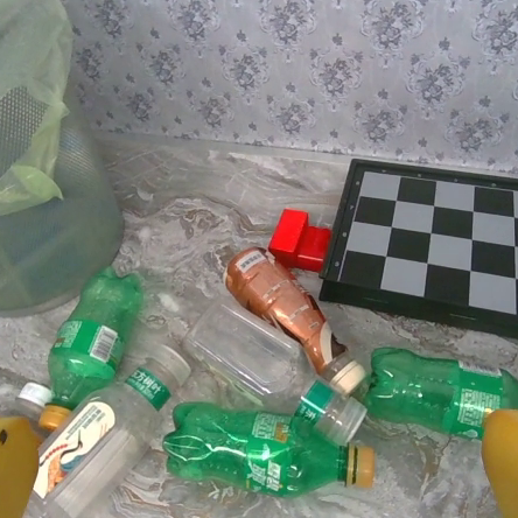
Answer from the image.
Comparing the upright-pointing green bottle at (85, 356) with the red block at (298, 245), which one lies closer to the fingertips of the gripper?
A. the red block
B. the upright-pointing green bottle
B. the upright-pointing green bottle

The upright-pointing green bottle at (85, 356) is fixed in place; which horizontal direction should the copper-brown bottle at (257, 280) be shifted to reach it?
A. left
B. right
A. left

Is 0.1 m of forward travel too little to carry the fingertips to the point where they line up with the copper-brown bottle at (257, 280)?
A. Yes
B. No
A. Yes

